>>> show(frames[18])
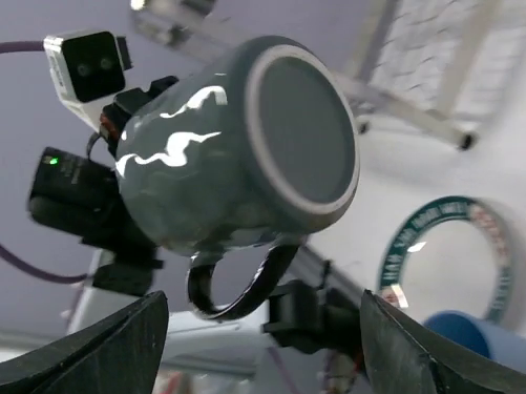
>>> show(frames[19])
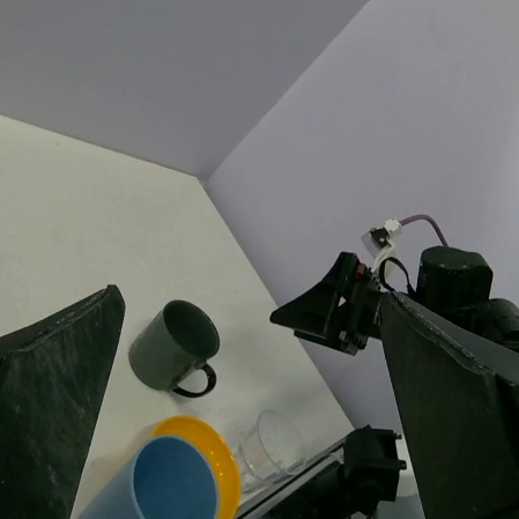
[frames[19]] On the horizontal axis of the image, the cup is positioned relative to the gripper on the left.
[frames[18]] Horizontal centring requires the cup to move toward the left.
